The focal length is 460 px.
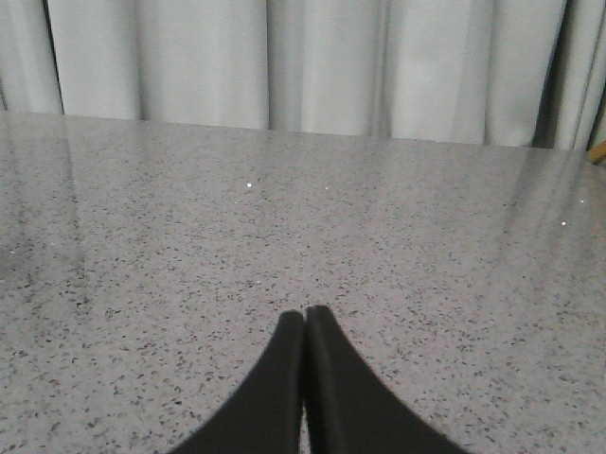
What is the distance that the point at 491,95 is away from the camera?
24.30 inches

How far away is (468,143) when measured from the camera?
2.095ft

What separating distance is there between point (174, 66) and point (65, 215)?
314 millimetres

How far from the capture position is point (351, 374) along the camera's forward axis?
0.269ft

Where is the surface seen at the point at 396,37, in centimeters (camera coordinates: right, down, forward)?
(11.4, -22.9, 59.3)

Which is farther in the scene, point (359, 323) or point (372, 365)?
point (359, 323)

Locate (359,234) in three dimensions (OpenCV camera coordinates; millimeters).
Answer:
(41, 13, 358)

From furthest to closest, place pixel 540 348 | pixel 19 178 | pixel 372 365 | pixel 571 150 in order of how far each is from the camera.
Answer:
pixel 571 150 → pixel 19 178 → pixel 540 348 → pixel 372 365

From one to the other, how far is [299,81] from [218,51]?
0.359 feet

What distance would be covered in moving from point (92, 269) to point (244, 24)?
39.1cm

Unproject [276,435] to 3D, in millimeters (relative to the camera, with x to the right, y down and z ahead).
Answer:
(-4, 30, 64)

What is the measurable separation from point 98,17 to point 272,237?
404mm

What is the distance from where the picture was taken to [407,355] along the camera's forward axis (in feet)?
0.779

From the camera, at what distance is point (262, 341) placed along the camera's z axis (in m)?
0.239

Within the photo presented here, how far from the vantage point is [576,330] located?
0.875ft

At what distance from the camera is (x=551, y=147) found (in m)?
0.647

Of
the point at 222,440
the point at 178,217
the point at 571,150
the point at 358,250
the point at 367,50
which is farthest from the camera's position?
the point at 571,150

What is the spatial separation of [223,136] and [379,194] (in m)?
0.232

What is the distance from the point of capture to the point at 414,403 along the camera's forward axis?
209 millimetres

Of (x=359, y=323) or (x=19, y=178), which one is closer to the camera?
(x=359, y=323)

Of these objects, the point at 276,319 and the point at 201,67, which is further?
the point at 201,67

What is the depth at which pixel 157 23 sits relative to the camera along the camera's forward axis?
57.6cm

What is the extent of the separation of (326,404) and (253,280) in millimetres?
218
